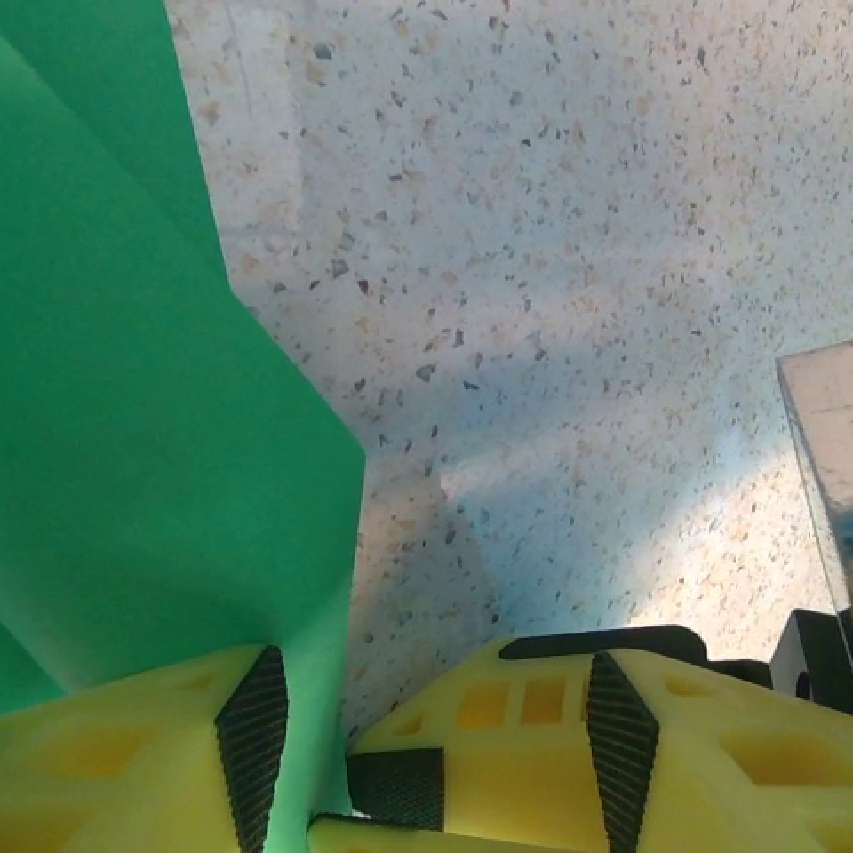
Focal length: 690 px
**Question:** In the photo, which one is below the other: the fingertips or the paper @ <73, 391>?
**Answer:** the fingertips

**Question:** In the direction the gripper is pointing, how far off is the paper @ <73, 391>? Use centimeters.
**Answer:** 0.6

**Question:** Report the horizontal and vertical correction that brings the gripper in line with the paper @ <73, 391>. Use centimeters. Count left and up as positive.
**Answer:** +4.3, +3.9

